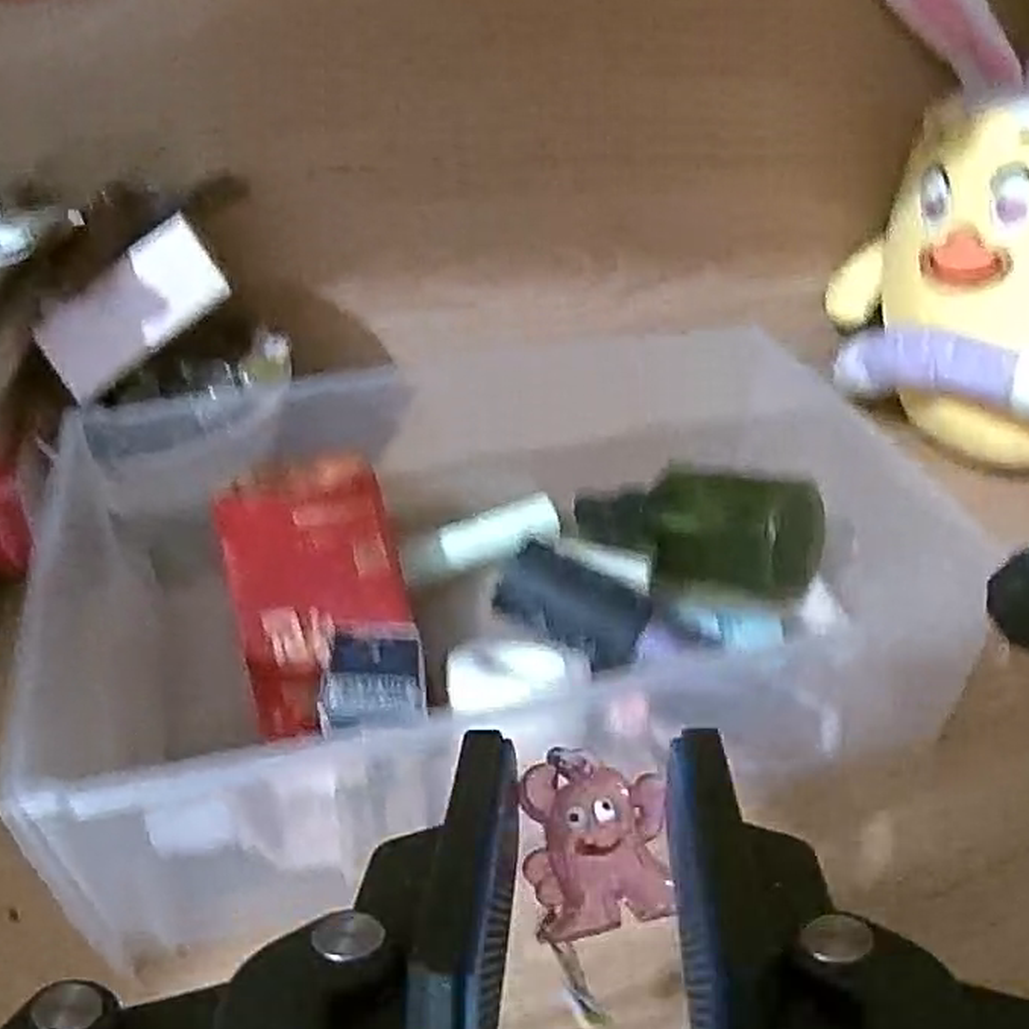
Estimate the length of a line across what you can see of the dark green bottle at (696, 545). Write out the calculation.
Actual span ≈ 4.1 cm
Endpoints: (692, 589), (705, 469)
Span in pixels = √((705 − 692)² + (589 − 469)²) = 121 px
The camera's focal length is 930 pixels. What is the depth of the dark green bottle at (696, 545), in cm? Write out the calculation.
Distance = focal length × actual span / span in pixels = 930 × 4.1 / 121 = 31.5 cm
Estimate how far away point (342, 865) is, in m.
0.208
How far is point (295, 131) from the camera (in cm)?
35.3
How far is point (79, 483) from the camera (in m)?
0.261
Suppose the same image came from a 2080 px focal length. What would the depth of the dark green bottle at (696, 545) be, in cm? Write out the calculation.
Distance = focal length × actual span / span in pixels = 2080 × 4.1 / 121 = 70.5 cm
